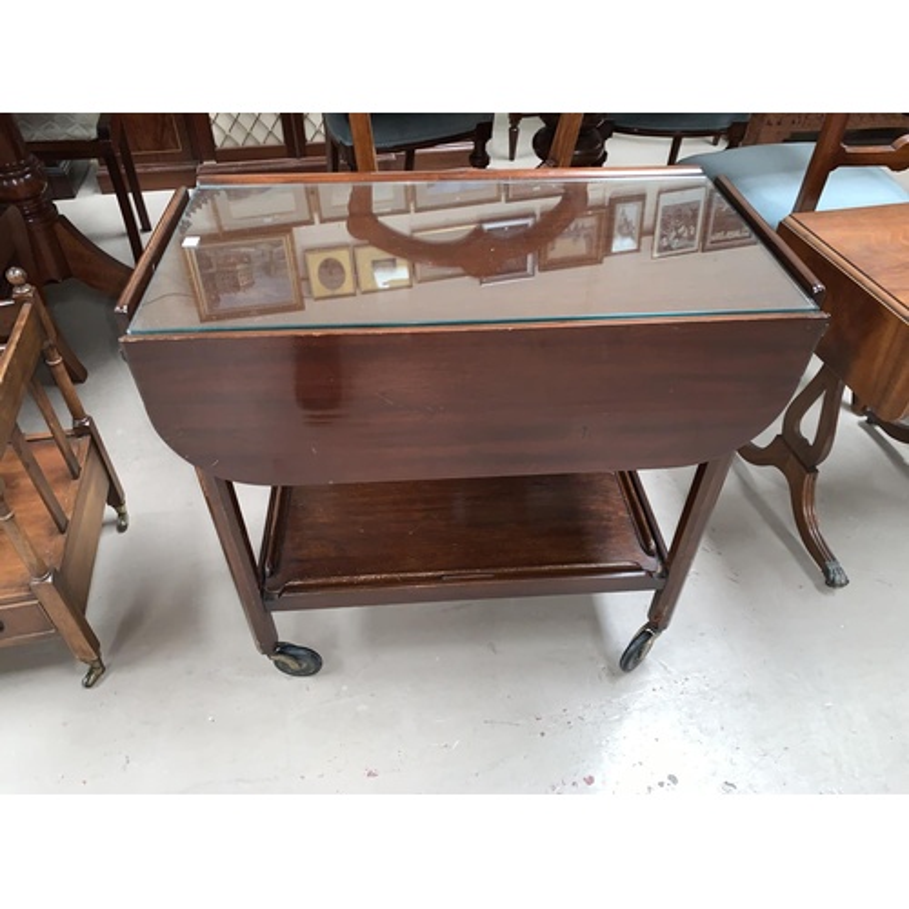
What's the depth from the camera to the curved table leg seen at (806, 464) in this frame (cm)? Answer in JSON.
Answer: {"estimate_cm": 155.4}
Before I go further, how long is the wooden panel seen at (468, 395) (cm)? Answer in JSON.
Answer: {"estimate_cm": 64.3}
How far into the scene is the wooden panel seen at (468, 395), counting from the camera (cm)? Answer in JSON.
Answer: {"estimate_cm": 102.6}
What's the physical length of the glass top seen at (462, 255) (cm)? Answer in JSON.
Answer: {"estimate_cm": 63.9}
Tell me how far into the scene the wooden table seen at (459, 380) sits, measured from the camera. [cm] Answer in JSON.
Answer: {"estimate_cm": 101.6}
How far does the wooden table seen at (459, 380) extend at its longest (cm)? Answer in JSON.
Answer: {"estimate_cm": 68.8}
